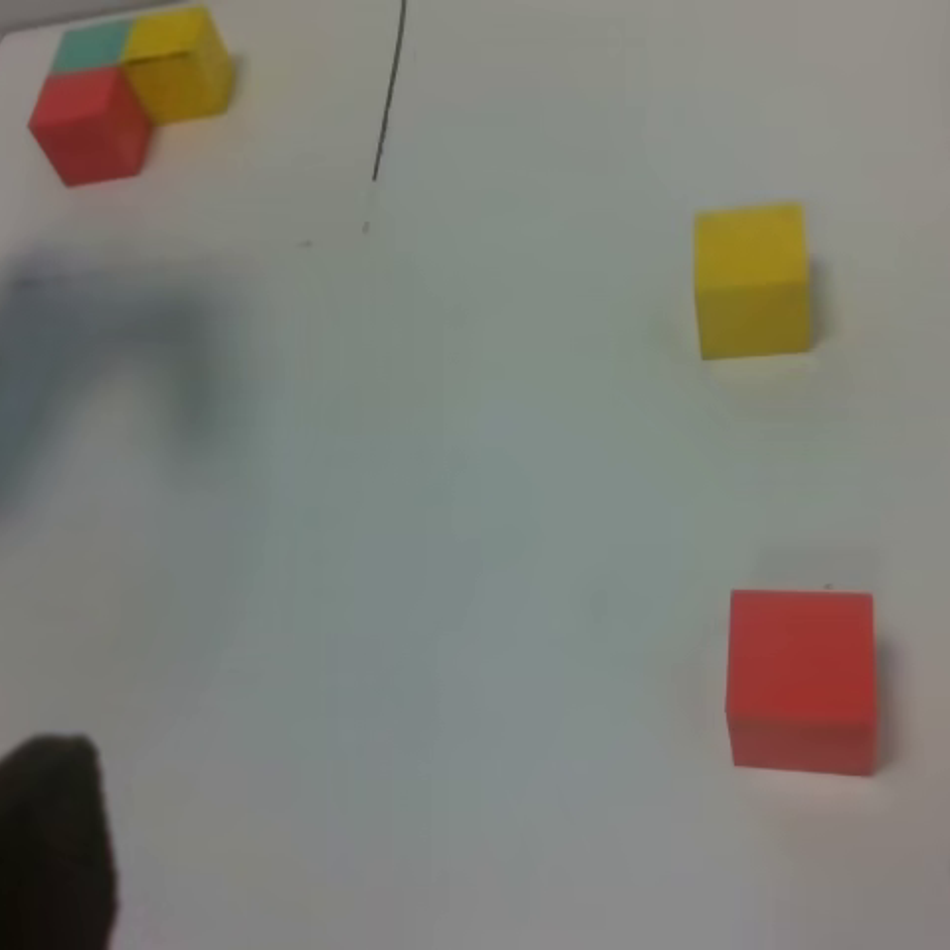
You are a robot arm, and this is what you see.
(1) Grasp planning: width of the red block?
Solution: Probably around 1.5 inches.
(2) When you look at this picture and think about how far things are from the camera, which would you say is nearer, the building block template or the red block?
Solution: the red block
